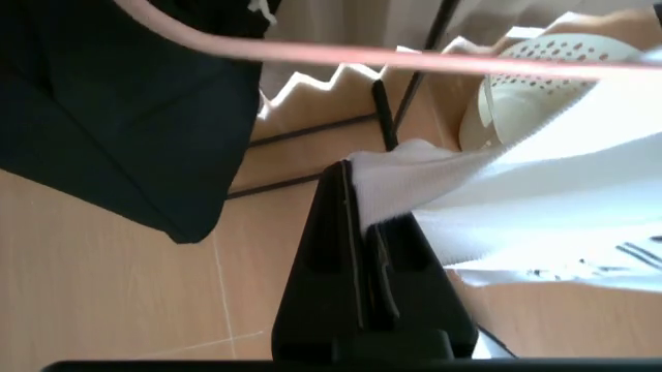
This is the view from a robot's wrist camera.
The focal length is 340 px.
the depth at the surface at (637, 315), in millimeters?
I'd say 1034 millimeters.
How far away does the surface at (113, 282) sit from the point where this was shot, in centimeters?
The surface at (113, 282) sits about 115.9 centimeters away.
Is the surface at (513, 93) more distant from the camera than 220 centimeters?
No.
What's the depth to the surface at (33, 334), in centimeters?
The surface at (33, 334) sits about 113.9 centimeters away.
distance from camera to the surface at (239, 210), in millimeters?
1174 millimeters.
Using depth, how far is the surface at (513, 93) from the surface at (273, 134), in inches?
That's roughly 32.1 inches.
